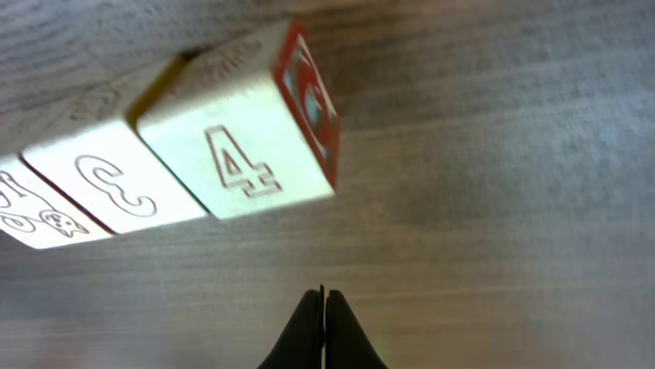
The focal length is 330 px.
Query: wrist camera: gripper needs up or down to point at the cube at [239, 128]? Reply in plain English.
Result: Move up in the image.
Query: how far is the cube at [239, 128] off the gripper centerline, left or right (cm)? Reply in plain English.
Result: Maybe 1.5 cm to the left.
